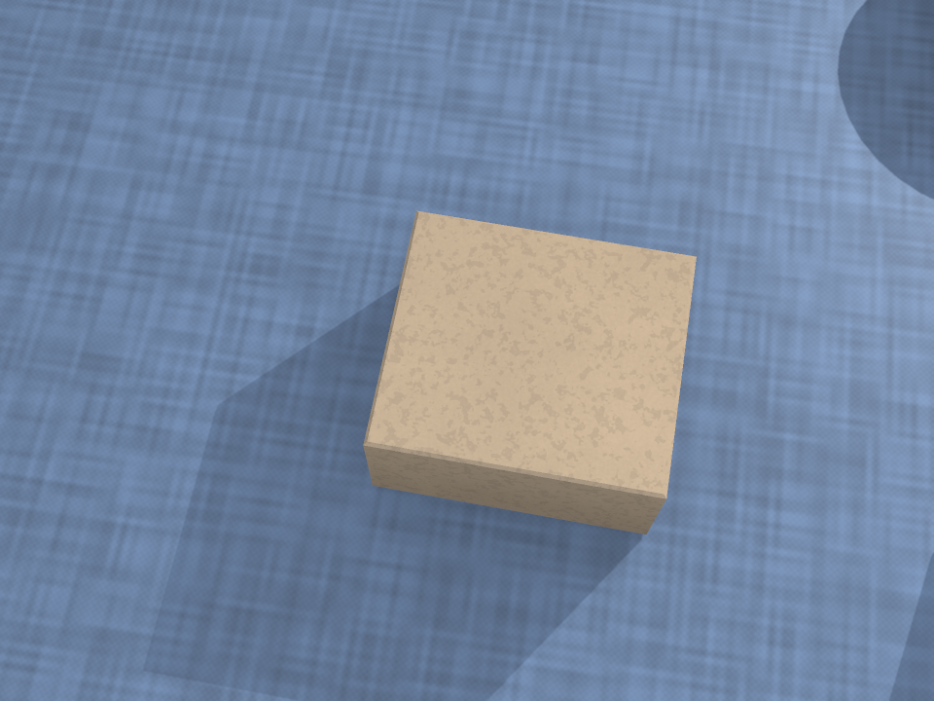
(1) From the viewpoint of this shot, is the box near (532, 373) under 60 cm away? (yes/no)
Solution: Yes.
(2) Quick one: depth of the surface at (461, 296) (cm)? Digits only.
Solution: 29.1
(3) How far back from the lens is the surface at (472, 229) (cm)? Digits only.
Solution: 29.8
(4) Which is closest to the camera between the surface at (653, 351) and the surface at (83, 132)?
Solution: surface at (653, 351)
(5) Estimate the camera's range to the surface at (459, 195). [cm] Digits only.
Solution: 34.0
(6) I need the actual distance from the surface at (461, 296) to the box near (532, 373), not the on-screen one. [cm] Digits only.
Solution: 2.6
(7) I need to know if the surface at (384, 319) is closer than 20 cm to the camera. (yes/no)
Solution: No.
